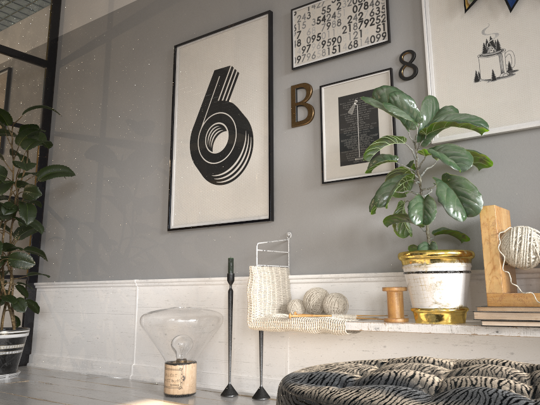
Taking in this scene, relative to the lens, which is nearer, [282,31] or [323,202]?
[323,202]

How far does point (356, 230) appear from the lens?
2729 mm

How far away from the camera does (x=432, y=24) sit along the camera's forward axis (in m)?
2.57

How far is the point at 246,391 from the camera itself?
9.80 feet

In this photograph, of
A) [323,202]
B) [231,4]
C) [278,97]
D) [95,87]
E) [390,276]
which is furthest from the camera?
[95,87]

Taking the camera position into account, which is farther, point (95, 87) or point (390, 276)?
point (95, 87)

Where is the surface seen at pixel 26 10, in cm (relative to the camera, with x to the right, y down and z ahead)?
(-196, -155, 449)

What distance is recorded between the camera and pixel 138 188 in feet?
12.4

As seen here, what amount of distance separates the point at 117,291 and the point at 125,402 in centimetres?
109

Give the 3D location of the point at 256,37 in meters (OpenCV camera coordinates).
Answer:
(-0.08, -0.97, 3.26)

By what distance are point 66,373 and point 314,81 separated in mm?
2532

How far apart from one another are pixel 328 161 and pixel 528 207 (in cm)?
98

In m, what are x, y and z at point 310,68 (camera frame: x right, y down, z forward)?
(0.22, -0.73, 3.01)

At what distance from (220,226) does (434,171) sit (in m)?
1.29

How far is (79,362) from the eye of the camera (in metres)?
3.90

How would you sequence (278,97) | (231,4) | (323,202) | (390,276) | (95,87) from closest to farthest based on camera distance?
(390,276) → (323,202) → (278,97) → (231,4) → (95,87)

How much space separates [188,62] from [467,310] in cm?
233

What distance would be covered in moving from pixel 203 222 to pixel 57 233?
5.10 ft

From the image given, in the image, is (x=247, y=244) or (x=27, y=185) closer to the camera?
(x=247, y=244)

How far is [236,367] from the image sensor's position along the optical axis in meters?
3.08

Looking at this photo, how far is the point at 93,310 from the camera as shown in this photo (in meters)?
3.91

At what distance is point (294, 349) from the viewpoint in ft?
9.40

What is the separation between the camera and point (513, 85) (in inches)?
91.1
